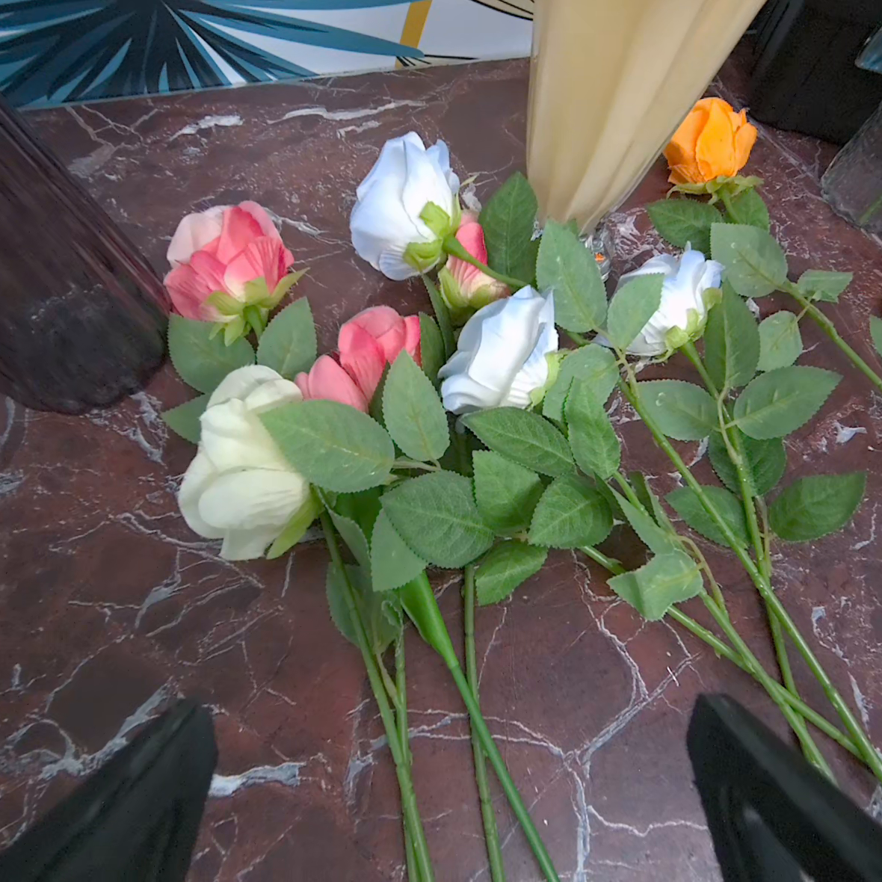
[request] Determine the displacement, expressed in the gripper frame, that brings the fingertips to the orange tulip at x=708, y=148.
a. right by 20 centimetres, up by 10 centimetres, forward by 37 centimetres
b. left by 20 centimetres, up by 10 centimetres, forward by 37 centimetres
c. right by 20 centimetres, down by 10 centimetres, forward by 37 centimetres
d. left by 20 centimetres, down by 10 centimetres, forward by 37 centimetres
[reply] a
